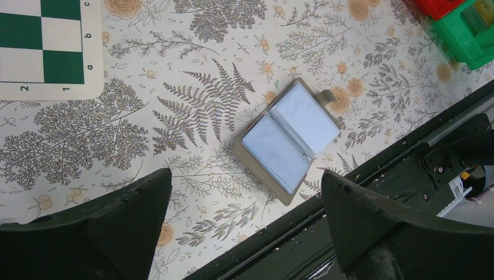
Measured against the claw, the chessboard at (50, 28) lies left.
Moving straight along its axis, the tool tip reaches the level of the chessboard at (50, 28) after 189 mm.
